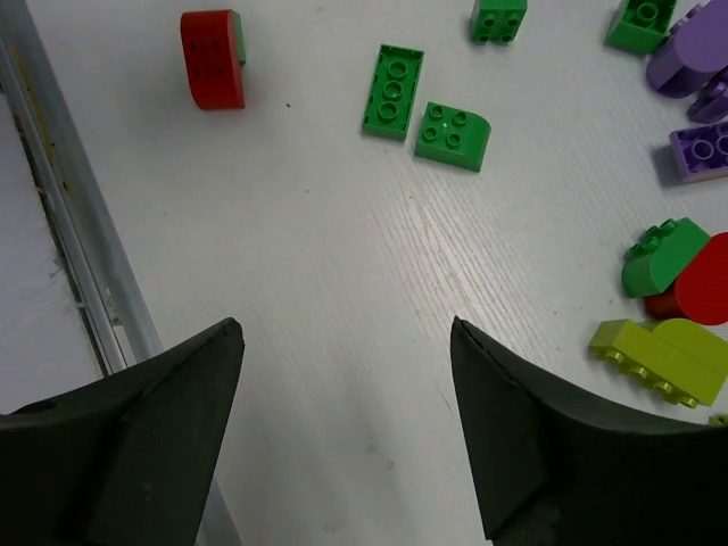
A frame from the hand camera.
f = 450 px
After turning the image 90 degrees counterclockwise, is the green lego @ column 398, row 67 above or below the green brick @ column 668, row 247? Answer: below
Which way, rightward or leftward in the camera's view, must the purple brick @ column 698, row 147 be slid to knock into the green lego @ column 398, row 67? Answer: leftward
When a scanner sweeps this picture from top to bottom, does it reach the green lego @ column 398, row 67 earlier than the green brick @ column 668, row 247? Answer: yes
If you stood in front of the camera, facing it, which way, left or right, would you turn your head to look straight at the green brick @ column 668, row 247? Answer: left
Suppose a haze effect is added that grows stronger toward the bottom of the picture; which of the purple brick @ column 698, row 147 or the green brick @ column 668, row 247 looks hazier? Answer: the green brick
